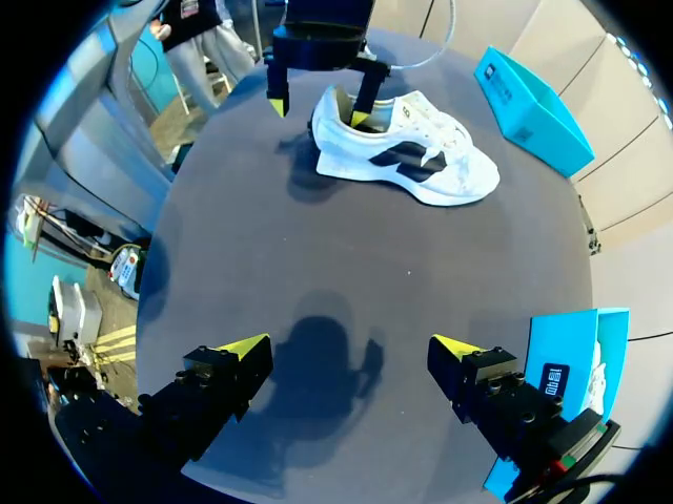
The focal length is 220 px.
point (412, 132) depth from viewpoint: 21.3 centimeters
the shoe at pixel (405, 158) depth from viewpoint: 24.5 centimeters
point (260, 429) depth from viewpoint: 20.6 centimeters
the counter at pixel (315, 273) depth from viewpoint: 26.4 centimeters
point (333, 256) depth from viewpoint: 27.1 centimeters
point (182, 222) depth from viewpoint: 26.0 centimeters
